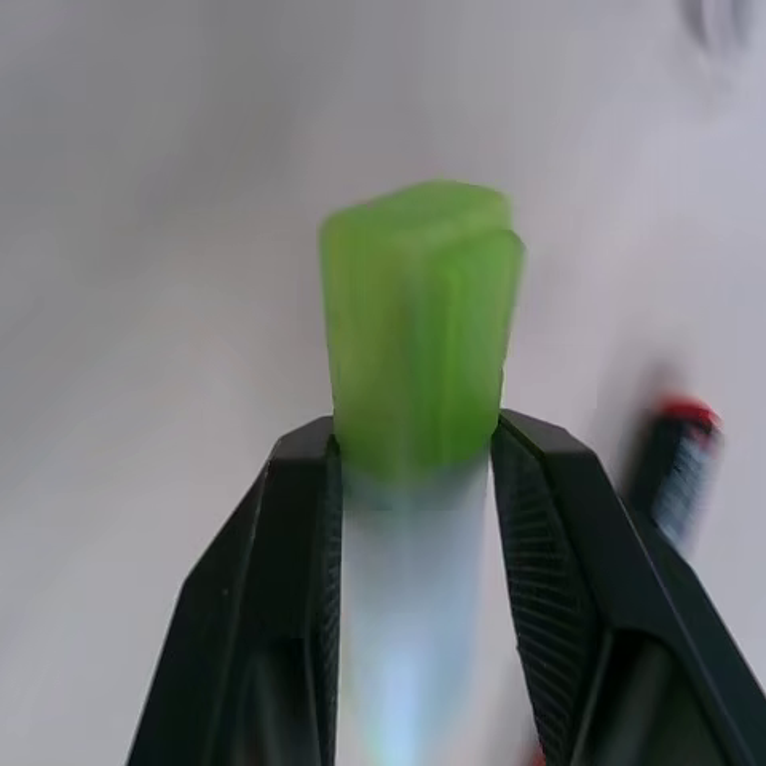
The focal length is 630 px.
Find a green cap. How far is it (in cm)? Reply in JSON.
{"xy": [422, 259], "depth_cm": 7.0}
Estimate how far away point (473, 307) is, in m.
0.075
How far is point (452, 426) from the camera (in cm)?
8.3
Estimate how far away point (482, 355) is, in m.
0.081
